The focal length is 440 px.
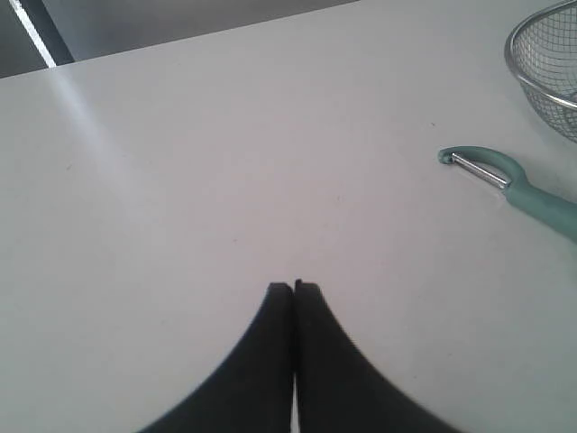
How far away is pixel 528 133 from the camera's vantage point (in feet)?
1.223

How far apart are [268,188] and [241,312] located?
0.127 meters

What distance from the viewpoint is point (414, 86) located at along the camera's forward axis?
469 millimetres

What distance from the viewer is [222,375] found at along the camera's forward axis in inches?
2.95

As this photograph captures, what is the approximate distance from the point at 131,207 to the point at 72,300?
0.100m

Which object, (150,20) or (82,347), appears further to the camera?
(150,20)

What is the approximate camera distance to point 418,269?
11.28 inches

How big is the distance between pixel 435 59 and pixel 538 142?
0.607 ft

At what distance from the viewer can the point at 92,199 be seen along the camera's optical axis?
414 millimetres

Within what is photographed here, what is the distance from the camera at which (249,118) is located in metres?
0.482

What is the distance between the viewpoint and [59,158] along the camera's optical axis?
1.601ft

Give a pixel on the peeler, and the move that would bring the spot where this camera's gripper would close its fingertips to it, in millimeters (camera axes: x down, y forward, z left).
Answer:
(514, 185), offset (-40, 199, -160)

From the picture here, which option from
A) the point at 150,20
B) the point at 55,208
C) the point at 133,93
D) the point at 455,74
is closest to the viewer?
the point at 55,208

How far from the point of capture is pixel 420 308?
0.264 metres

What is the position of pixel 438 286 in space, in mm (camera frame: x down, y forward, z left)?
(55, 274, -93)

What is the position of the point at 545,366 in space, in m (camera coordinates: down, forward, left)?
(0.086, 0.226, -0.131)

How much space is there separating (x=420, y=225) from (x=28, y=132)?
49.2 centimetres

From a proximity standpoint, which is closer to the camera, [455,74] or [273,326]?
[273,326]
